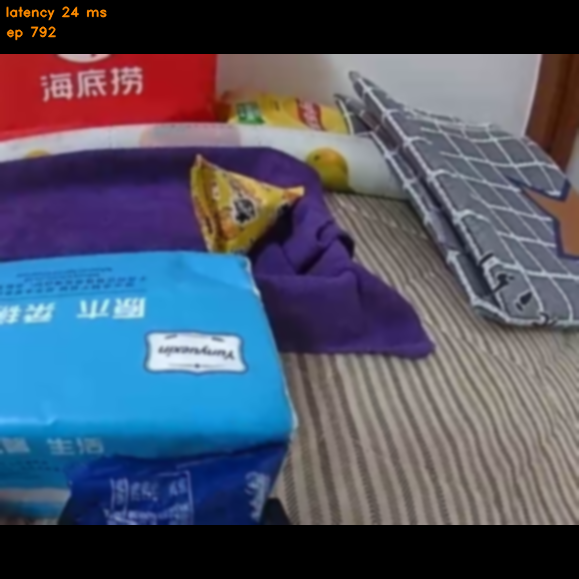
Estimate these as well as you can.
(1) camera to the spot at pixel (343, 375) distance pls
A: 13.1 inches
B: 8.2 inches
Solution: B
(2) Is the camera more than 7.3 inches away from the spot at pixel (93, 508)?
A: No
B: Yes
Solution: A
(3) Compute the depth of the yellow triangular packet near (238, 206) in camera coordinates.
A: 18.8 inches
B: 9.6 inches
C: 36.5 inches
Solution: B
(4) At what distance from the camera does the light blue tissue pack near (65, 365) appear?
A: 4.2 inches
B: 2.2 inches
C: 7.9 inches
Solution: A
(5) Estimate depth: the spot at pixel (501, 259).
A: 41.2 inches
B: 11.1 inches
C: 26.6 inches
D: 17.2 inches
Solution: B
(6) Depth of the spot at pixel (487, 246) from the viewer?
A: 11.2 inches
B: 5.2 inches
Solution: A
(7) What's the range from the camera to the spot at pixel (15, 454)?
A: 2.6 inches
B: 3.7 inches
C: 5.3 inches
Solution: B
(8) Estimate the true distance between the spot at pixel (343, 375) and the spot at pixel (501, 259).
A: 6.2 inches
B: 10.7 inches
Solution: A
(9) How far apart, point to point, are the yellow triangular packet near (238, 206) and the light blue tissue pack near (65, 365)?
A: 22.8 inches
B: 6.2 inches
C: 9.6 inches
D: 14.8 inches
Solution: B
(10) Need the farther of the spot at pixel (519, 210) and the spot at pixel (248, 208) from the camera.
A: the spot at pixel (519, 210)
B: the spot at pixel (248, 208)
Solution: A
